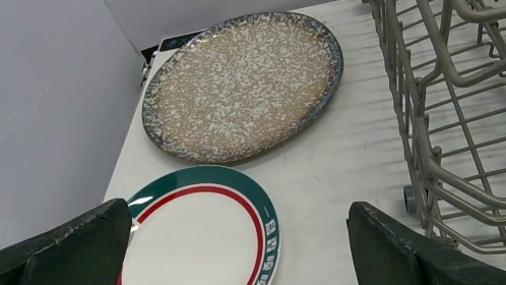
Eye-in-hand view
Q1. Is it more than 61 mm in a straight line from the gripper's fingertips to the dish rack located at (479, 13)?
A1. Yep.

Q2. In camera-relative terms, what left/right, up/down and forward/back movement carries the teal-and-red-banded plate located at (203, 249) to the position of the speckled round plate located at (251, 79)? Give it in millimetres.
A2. 48 mm right / 198 mm up / 136 mm forward.

